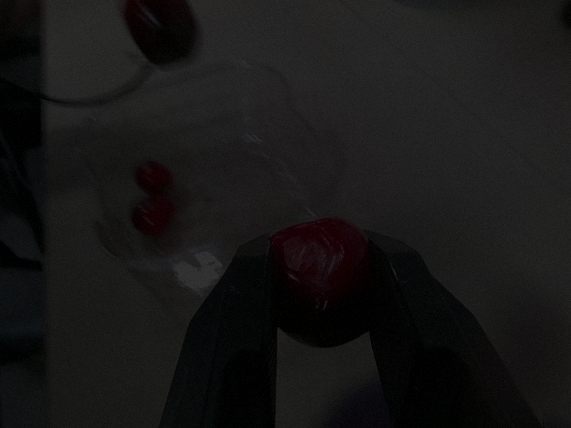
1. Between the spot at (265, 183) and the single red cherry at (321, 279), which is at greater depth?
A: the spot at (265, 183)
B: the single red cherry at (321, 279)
A
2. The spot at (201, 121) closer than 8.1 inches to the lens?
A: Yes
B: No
B
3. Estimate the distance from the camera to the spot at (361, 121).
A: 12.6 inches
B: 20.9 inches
A
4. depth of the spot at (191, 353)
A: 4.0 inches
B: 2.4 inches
B
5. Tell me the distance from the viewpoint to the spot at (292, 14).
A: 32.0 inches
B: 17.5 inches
B
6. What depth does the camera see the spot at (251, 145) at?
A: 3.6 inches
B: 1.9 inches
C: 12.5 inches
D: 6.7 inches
C
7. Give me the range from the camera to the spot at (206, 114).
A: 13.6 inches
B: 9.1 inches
A
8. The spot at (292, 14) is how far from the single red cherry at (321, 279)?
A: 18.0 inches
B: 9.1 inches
A
